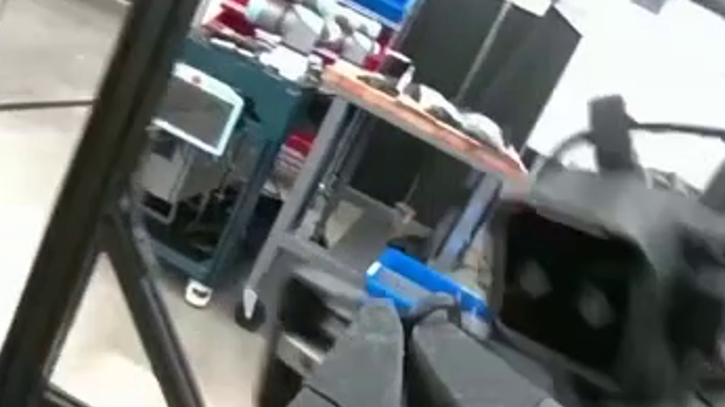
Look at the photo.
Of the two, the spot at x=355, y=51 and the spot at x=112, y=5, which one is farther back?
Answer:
The spot at x=112, y=5.
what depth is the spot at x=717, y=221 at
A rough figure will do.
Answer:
16cm.
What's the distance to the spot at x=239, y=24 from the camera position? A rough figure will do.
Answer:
232cm.
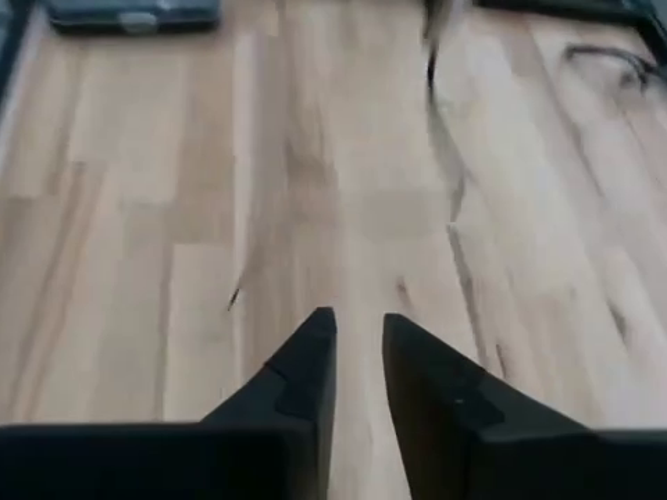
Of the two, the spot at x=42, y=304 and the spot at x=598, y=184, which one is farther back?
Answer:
The spot at x=598, y=184.
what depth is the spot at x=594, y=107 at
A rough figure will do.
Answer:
51cm.
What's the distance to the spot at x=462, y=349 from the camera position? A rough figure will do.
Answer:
34cm.
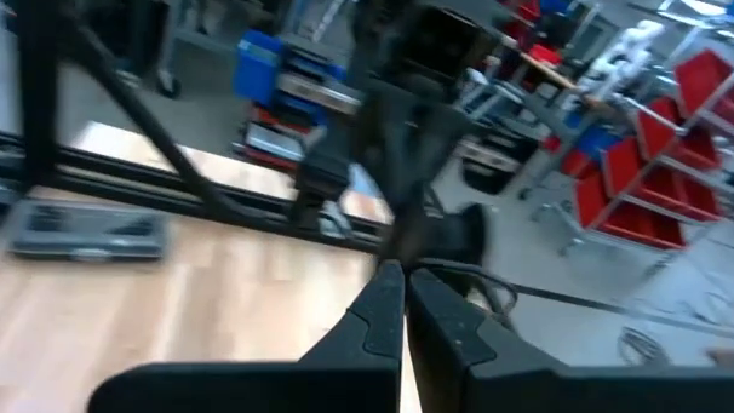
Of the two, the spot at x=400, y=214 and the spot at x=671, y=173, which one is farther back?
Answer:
The spot at x=671, y=173.
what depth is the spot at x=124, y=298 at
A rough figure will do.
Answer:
44cm.
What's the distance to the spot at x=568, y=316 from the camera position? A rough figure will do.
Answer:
229cm.
